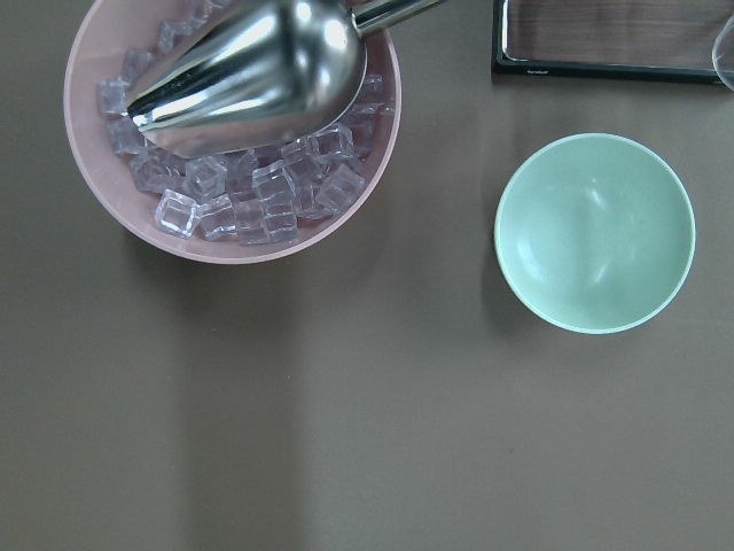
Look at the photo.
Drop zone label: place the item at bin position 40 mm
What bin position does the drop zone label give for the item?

40 mm

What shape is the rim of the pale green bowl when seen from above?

The rim of the bowl is round.

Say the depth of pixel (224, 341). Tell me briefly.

Approximately 402 mm.

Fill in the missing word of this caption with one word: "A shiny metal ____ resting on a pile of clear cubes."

Scoop

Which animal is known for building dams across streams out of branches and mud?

The beaver

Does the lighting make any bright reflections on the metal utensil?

Yes, there are bright reflections on its shiny surface.

